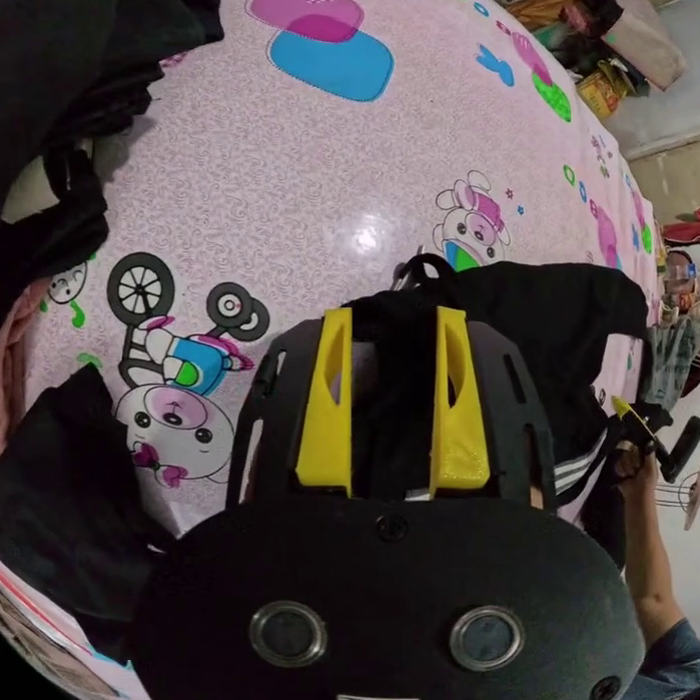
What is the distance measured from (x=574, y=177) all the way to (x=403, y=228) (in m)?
0.368

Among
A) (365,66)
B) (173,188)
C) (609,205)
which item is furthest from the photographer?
(609,205)

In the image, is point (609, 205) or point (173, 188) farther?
point (609, 205)

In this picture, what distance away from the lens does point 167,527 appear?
0.559 feet

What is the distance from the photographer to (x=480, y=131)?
0.224 meters

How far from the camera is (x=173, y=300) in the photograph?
0.158 metres

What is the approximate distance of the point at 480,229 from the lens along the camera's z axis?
234 millimetres

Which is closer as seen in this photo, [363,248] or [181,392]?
[181,392]

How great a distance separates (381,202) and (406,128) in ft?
0.273

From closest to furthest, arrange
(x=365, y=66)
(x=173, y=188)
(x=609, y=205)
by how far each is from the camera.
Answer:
(x=173, y=188)
(x=365, y=66)
(x=609, y=205)

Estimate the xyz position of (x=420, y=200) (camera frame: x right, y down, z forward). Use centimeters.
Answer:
(5.7, -12.4, 20.8)

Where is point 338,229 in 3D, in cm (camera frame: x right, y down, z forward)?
(-0.9, -8.5, 18.9)

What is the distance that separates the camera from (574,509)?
425mm

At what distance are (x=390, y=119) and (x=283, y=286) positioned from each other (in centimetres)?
17.3

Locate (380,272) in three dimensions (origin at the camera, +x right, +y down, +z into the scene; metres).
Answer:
(0.022, -0.058, 0.204)

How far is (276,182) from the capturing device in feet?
0.556

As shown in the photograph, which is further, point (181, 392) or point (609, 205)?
point (609, 205)

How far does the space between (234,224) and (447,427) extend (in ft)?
0.559

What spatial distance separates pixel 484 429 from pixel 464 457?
11 mm

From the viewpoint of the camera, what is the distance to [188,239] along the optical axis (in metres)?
0.156

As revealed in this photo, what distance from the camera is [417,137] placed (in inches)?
7.88

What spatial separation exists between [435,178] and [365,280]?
0.388ft

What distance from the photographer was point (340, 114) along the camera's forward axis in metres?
0.176
